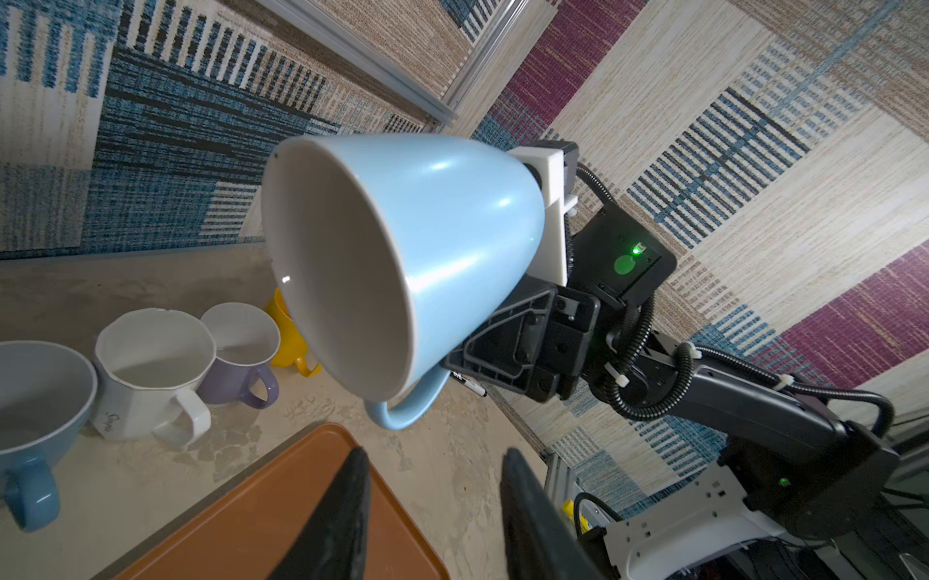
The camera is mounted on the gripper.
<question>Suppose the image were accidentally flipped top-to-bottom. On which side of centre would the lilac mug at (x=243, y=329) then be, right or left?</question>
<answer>left</answer>
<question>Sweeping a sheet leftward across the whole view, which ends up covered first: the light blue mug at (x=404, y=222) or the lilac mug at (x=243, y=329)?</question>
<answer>the light blue mug</answer>
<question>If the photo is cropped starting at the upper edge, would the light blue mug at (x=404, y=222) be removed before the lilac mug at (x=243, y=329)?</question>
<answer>yes</answer>
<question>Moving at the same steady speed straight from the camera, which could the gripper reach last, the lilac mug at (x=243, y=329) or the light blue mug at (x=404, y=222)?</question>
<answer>the lilac mug</answer>
